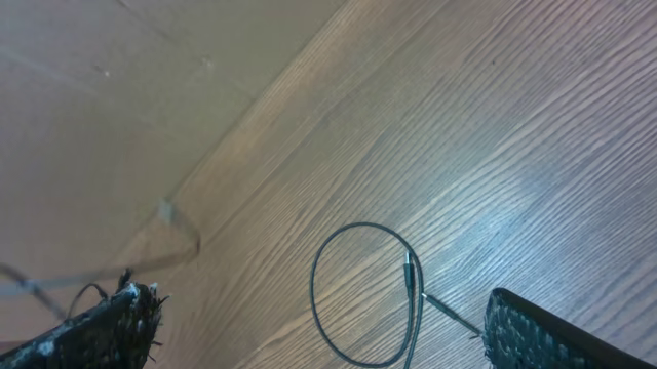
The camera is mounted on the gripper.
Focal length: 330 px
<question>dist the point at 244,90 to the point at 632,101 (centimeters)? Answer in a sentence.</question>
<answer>The estimated distance from the point at 632,101 to the point at 244,90 is 54.1 cm.</answer>
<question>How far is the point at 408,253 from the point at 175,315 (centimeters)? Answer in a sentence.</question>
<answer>The actual distance between the point at 408,253 and the point at 175,315 is close to 43.2 cm.</answer>
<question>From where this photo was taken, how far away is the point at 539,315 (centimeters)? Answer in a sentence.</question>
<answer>The estimated depth of the point at 539,315 from the camera is 7.5 cm.</answer>
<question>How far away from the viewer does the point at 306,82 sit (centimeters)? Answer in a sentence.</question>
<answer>The point at 306,82 appears at a camera distance of 57.2 cm.</answer>
